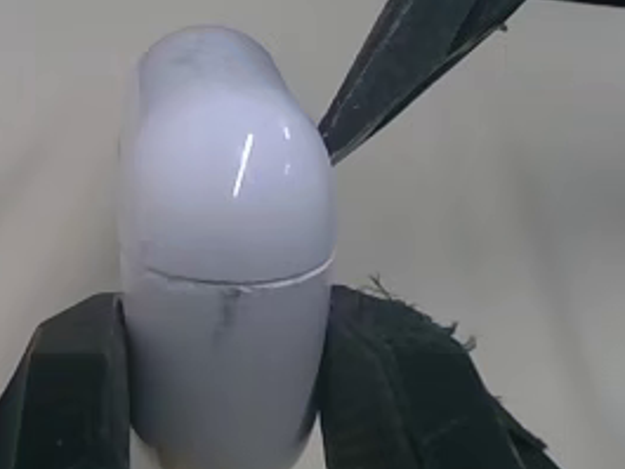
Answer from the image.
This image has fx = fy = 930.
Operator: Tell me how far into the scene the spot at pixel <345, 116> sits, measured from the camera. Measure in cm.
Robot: Approximately 10.9 centimetres.
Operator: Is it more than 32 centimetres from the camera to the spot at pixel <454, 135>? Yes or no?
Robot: Yes.
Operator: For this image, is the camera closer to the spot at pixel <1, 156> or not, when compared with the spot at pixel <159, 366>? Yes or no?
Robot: No.
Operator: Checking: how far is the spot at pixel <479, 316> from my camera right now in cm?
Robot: Approximately 28.8 centimetres.
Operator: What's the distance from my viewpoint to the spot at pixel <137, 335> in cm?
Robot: Approximately 8.4 centimetres.
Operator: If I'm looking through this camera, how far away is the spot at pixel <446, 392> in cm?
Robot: Approximately 7.4 centimetres.
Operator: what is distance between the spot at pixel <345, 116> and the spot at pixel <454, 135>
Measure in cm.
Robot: Approximately 29.6 centimetres.
